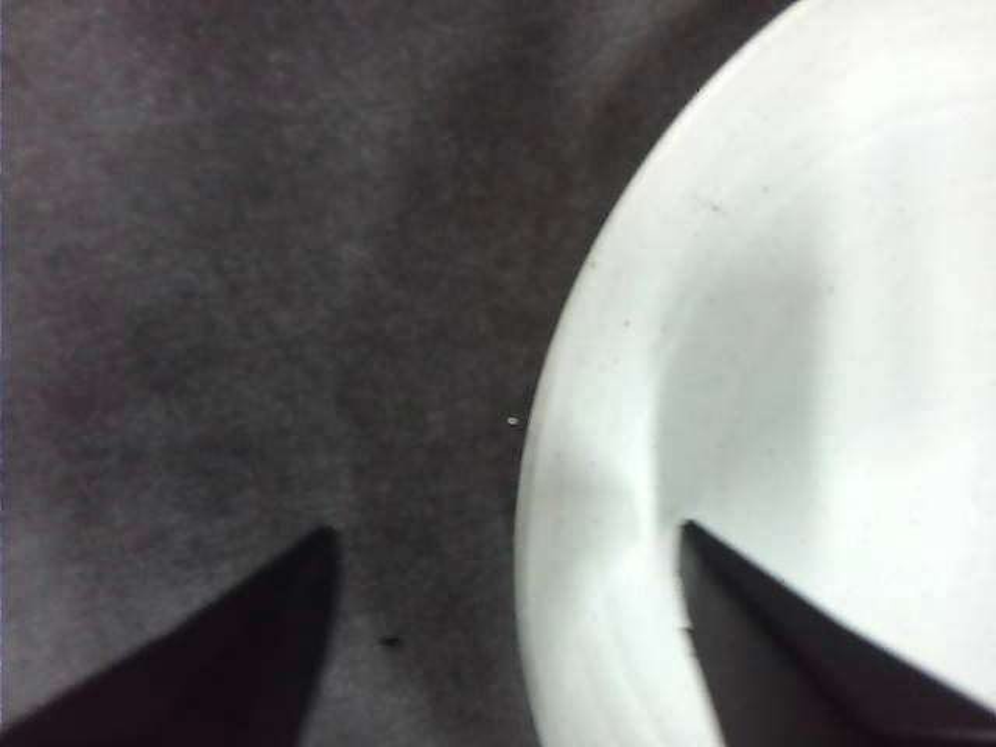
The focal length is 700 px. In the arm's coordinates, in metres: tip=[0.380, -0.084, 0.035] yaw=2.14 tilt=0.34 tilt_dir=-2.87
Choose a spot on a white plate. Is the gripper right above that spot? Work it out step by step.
White plate: at (769, 372)
Going straight down, the gripper lands at: (515, 544)
Error right in the image: about 0.050 m
Error up in the image: about 0.028 m
Image right, in the arm's axes = (cos(yaw), sin(yaw)) = (cos(2.14), sin(2.14)) = (-0.539, 0.842)
Image up, in the arm's axes = (-sin(yaw), cos(yaw)) = (-0.842, -0.539)
Move = error right * image right + error up * image up = 0.050 * (-0.539, 0.842) + 0.028 * (-0.842, -0.539) = (-0.051, 0.027) m
New position = tip + move = (0.380, -0.084) + (-0.051, 0.027) = (0.329, -0.057) m
Length of the move = sqrt((-0.051)^2 + 0.027^2) = 0.058 m
Lined up (within 0.02 m)? 0.058 >= 0.02, so no
